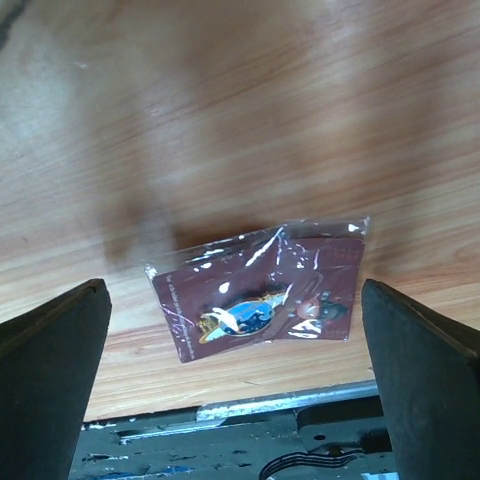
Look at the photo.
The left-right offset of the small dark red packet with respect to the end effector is 1.3 cm to the right.
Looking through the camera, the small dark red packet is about 15.0 cm away.
